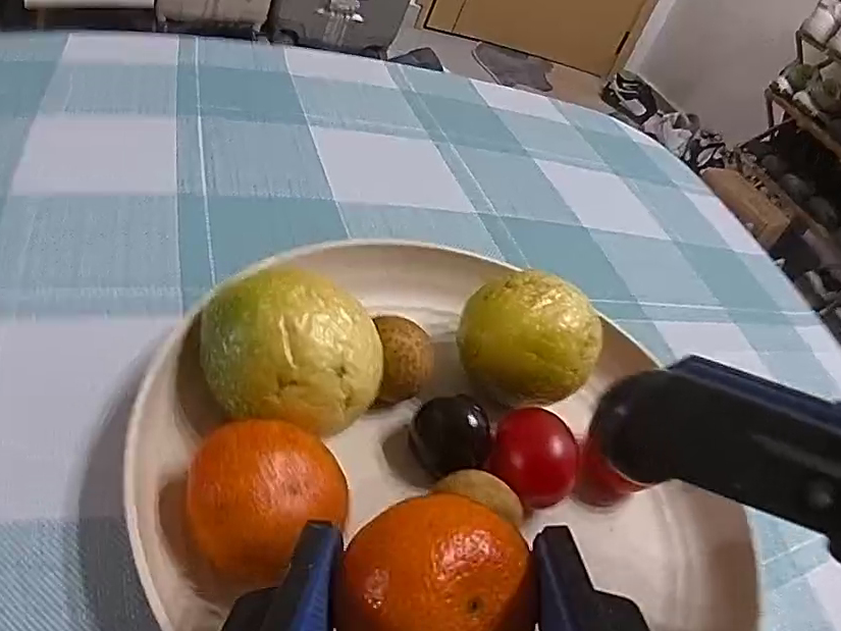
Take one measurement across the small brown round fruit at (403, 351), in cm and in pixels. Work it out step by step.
Real size ~ 2.9 cm
Opposite edges: (402, 317), (406, 399)
Apparent size = sqrt((406 - 402)**2 + (399 - 317)**2) = 82 px
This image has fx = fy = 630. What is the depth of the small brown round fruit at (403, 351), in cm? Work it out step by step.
Depth = focal length * real size / apparent size = 630 * 2.9 / 82 = 22.3 cm
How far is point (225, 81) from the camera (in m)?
0.374
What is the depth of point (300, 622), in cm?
8.8
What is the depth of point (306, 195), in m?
0.319
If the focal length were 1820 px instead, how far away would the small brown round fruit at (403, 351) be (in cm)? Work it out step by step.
Depth = focal length * real size / apparent size = 1820 * 2.9 / 82 = 64.4 cm
